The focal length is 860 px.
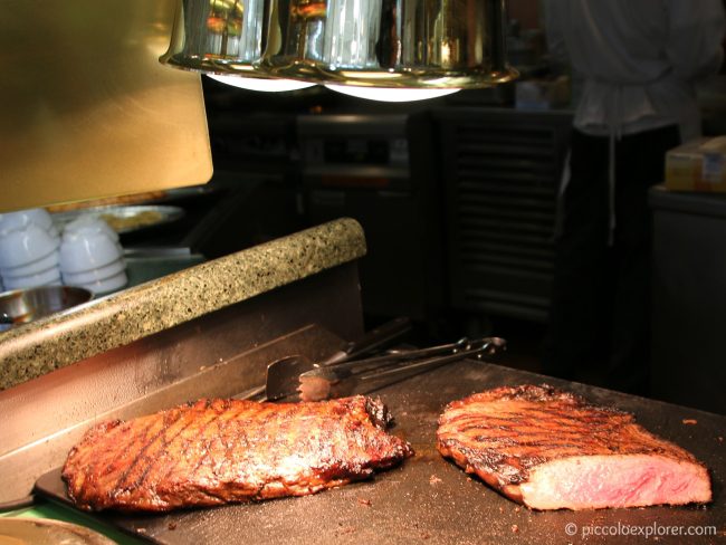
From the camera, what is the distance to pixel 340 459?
1824 mm

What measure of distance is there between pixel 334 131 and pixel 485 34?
4.52 metres

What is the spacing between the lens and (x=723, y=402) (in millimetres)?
3465

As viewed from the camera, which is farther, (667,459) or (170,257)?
(170,257)

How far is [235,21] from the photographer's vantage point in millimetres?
1345

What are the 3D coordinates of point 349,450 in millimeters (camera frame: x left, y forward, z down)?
(30, 1849, 383)

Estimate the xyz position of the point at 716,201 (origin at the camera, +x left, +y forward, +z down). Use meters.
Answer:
(-1.38, 3.37, -0.28)

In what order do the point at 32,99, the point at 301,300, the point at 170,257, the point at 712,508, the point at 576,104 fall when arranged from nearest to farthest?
the point at 32,99 < the point at 712,508 < the point at 301,300 < the point at 170,257 < the point at 576,104

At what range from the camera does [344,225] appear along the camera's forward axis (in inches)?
103

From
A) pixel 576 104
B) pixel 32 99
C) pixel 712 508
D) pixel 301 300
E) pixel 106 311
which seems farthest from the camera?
pixel 576 104

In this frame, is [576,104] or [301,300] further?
[576,104]

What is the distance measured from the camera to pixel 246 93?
6387 mm

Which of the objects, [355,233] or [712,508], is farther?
[355,233]

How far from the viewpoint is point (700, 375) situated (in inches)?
140

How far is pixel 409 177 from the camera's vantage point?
17.6ft

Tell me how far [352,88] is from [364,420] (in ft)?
2.92

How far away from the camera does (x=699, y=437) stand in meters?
1.93

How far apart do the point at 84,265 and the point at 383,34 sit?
2.08m

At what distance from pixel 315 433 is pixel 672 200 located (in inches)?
87.0

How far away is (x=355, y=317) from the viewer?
107 inches

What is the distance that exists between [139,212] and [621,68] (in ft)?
7.88

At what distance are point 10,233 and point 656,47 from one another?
3039 mm

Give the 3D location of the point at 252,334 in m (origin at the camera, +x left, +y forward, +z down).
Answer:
(0.31, 2.39, 0.17)
